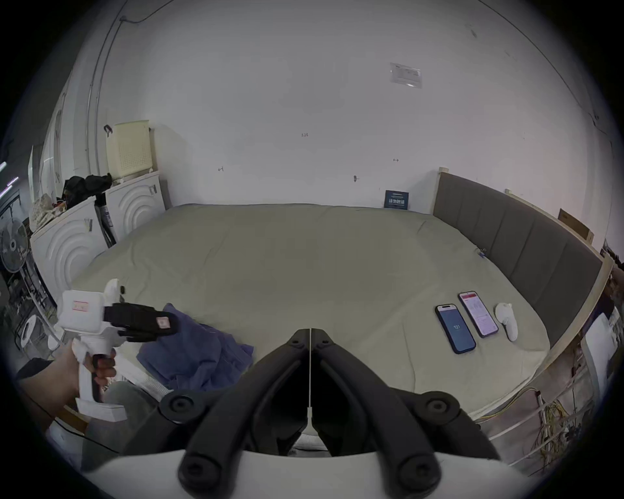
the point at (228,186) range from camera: 125.8 centimetres
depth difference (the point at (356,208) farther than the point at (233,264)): 57.7 centimetres
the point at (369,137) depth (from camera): 101.4 centimetres
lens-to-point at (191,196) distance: 131.9 centimetres
